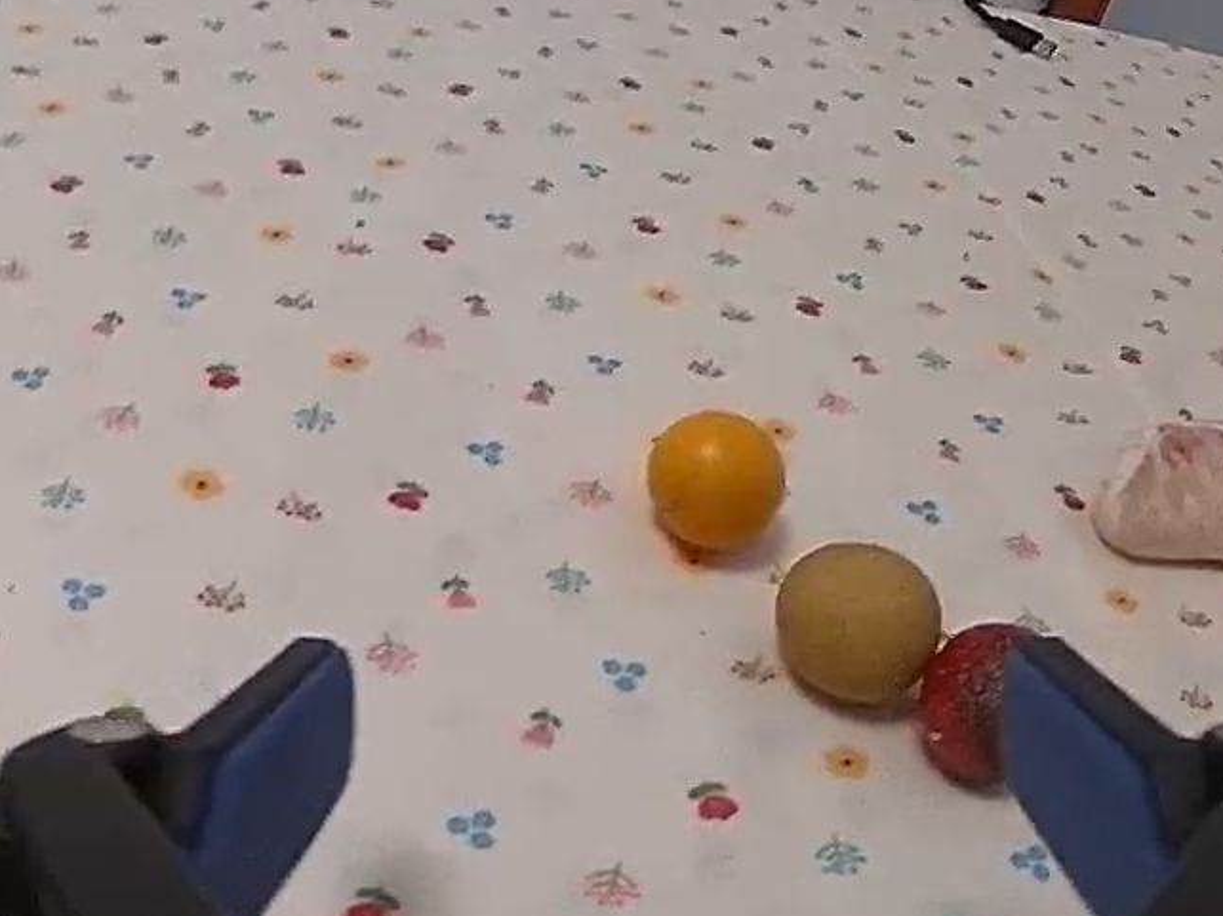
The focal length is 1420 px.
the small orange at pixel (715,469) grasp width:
25 millimeters.
